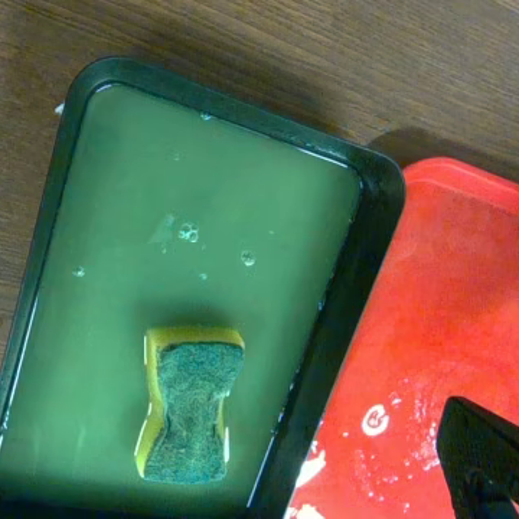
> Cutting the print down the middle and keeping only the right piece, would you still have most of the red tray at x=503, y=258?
Yes
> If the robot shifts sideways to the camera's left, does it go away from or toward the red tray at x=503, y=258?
Away from
